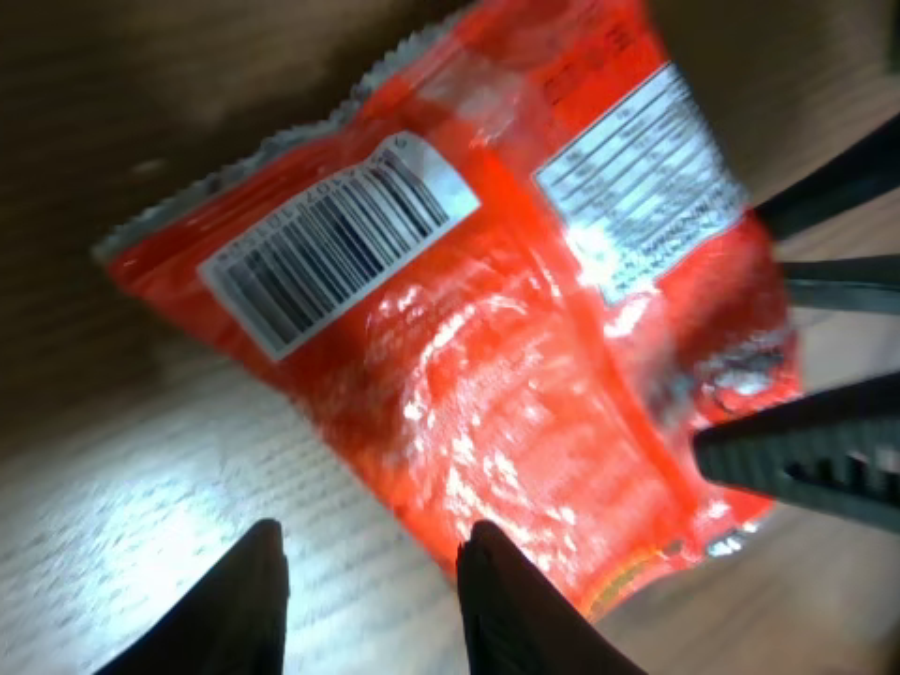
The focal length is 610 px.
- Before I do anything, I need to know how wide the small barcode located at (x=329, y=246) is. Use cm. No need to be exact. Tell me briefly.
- The estimated width of the small barcode located at (x=329, y=246) is 2 cm.
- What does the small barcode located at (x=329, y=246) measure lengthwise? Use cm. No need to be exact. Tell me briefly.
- At full length, the small barcode located at (x=329, y=246) measures close to 4 cm.
